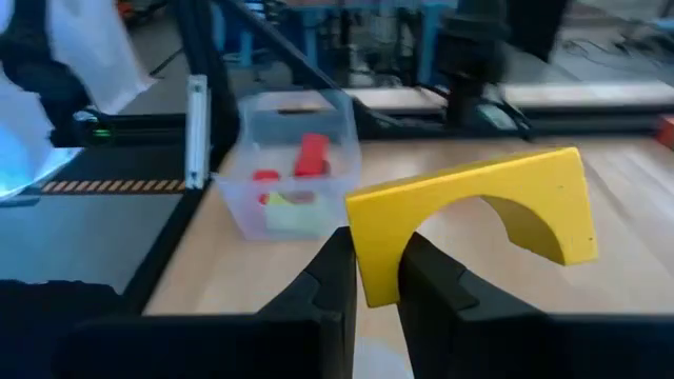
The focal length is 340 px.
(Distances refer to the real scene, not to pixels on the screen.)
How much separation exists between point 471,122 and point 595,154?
6.54 inches

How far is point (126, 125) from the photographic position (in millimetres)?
548

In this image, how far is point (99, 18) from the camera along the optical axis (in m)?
2.38

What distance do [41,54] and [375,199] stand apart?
587mm

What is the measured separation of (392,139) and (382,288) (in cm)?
42.1

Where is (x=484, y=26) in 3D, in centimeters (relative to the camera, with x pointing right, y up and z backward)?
(17.6, 19.1, -40.0)

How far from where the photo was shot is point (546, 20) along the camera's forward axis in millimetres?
2755

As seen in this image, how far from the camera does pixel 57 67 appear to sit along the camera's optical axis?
47.4cm

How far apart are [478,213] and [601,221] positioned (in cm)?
12.5

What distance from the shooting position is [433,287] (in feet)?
0.22

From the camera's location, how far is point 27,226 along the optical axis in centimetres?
40.1

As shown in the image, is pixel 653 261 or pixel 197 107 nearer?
pixel 653 261

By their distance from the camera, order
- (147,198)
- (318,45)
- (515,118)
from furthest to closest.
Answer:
1. (318,45)
2. (515,118)
3. (147,198)

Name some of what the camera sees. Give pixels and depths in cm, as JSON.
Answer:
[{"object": "yellow wooden arch-shaped block", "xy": [473, 183], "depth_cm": 8.7}]

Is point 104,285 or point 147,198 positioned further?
point 147,198

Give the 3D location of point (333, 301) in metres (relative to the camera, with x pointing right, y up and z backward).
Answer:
(-0.001, -0.020, -0.061)

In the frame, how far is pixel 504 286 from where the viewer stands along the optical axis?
0.30 meters

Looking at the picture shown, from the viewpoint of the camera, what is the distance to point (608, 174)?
16.44 inches
